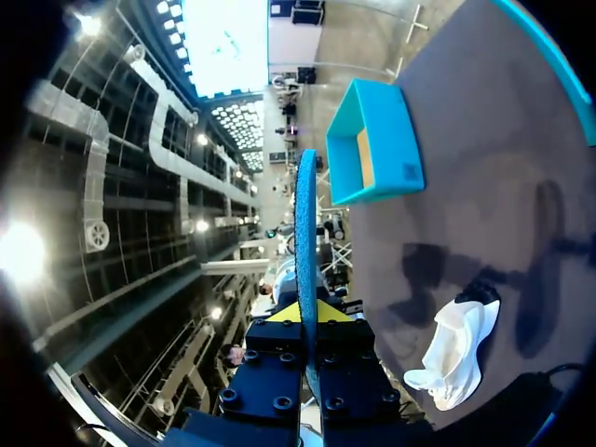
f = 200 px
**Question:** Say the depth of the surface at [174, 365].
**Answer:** Around 322.3 centimetres.

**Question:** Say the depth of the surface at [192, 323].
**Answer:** Around 466.9 centimetres.

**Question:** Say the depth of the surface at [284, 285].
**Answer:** Around 29.7 centimetres.

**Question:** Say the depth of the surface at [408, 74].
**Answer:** Around 34.6 centimetres.

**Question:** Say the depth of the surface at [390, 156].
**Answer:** Around 38.7 centimetres.

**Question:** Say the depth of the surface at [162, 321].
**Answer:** Around 346.4 centimetres.

